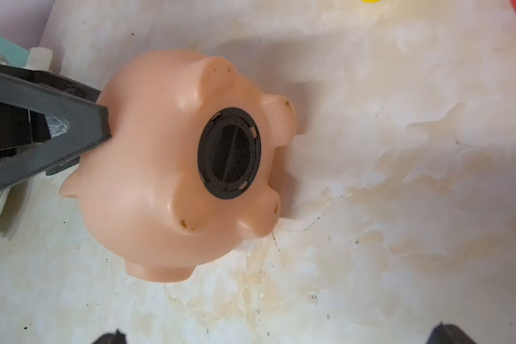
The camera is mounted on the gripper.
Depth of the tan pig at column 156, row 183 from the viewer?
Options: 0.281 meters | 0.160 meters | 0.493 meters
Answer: 0.160 meters
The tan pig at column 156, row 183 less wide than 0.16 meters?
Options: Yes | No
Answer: Yes
